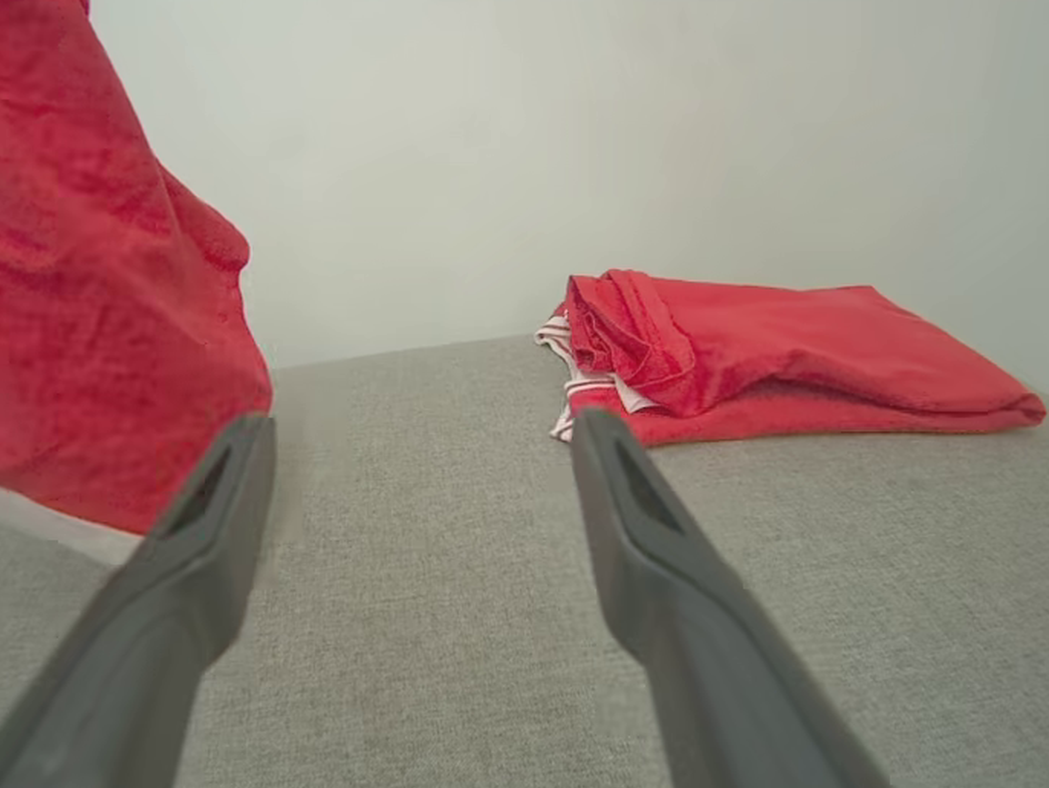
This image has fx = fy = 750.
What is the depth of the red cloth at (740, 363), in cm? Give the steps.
Actual span ≈ 21.2 cm
Opposite edges: (571, 352), (1019, 383)
Span in the image = √((1019 − 571)² + (383 − 352)²) = 449 px
Depth = focal length × actual span ÷ span in the image = 750 × 21.2 ÷ 449 = 35.4 cm
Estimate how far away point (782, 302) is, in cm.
40.9
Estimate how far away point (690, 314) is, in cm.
40.1
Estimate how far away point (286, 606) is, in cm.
27.3
